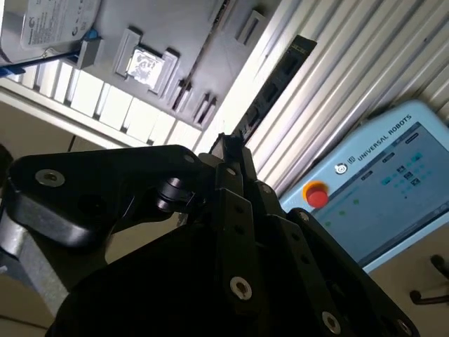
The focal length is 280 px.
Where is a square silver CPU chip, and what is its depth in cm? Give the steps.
Pixel: (145, 66)
Edges: (130, 61), (159, 75)
Apparent size = √((159 - 130)² + (75 - 61)²) = 32 px
Physical size ≈ 3.6 cm
Depth = focal length × physical size / apparent size = 280 × 3.6 / 32 = 31.5 cm
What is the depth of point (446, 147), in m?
0.360
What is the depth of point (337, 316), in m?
0.064
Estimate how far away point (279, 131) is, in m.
0.386
